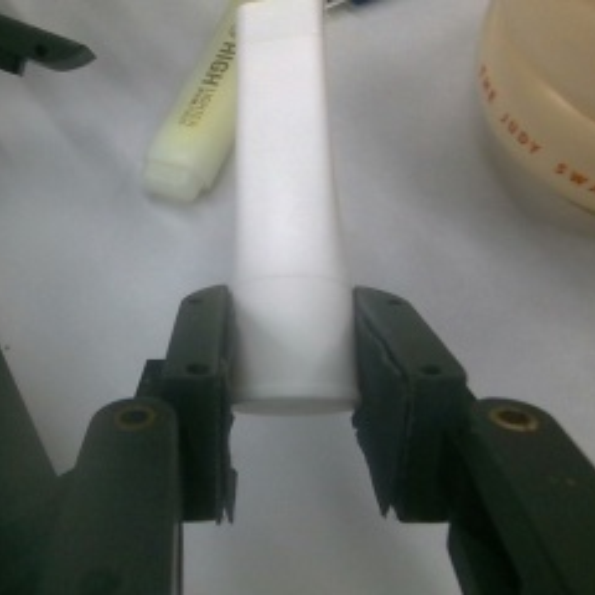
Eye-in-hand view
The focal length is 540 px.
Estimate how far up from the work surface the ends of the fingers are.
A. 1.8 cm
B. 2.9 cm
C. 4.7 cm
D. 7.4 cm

C

